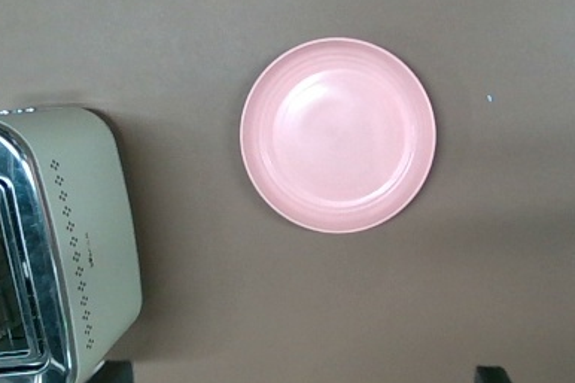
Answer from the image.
| width across the pink plate | 19.9 centimeters |
